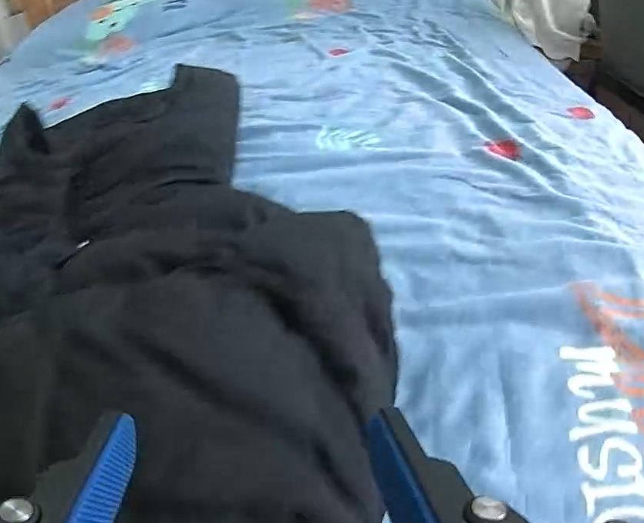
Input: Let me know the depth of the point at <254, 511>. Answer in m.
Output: 0.167 m, roughly.
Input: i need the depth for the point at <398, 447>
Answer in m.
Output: Close to 0.098 m.
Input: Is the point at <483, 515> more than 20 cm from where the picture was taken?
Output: No.
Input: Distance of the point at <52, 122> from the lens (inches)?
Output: It's 27.9 in away.
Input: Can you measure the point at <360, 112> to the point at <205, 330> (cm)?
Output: It's about 44.3 cm.
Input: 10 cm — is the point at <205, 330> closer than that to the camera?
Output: No.
